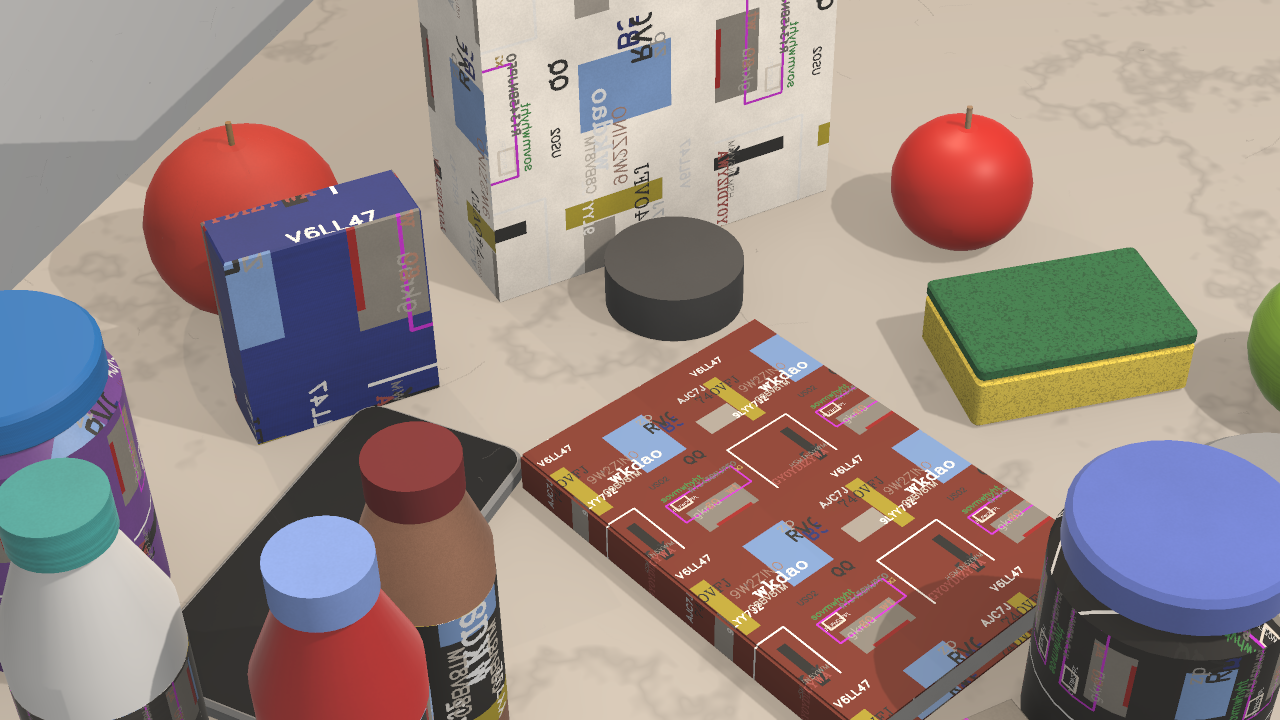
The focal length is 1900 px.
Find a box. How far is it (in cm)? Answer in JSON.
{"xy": [323, 304], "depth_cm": 70.8}
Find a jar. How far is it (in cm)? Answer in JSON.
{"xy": [1159, 591], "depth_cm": 53.8}
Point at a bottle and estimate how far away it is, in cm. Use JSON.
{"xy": [87, 606], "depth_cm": 49.9}
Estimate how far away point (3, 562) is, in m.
0.60
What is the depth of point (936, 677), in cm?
61.9
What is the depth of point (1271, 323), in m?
0.71
